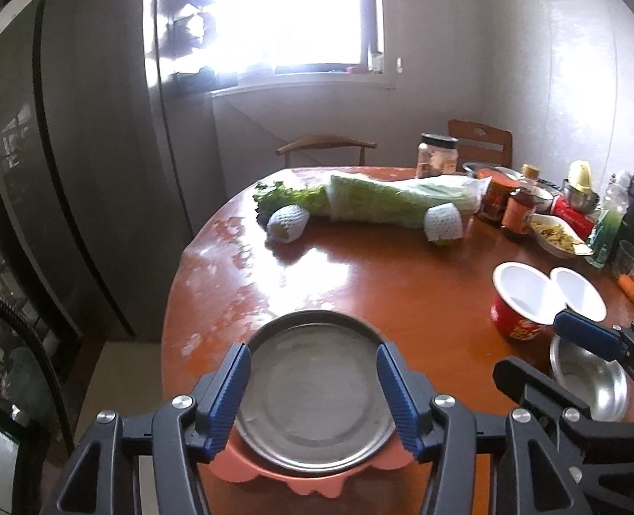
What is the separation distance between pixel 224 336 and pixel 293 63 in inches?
55.25

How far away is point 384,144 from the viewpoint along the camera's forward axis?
1.37 m

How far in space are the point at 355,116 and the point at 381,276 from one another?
1194mm

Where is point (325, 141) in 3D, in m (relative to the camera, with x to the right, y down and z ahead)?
(0.040, -0.572, 1.273)

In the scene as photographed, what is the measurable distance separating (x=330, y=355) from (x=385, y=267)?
189 millimetres

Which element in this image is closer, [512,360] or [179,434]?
[179,434]

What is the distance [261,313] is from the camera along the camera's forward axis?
0.32 metres

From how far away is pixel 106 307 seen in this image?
0.99 m

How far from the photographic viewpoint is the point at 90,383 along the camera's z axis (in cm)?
90.3

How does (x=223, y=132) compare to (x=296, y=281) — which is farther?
(x=223, y=132)

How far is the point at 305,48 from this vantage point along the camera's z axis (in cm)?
112.9

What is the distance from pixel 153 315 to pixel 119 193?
56.5 cm

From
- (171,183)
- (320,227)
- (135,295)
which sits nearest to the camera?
(320,227)

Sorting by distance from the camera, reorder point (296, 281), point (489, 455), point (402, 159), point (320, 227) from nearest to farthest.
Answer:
point (489, 455) < point (296, 281) < point (320, 227) < point (402, 159)

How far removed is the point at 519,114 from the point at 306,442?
1628mm

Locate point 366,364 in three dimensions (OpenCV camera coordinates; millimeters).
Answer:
(43, 91, 220)

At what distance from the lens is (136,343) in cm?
112.3

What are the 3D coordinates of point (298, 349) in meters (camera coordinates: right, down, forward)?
(-0.017, 0.081, 0.234)

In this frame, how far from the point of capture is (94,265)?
85.7 centimetres

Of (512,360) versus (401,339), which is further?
(401,339)

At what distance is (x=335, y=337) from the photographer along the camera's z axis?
237 millimetres

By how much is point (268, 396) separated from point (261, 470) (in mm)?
70

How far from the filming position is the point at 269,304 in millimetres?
327
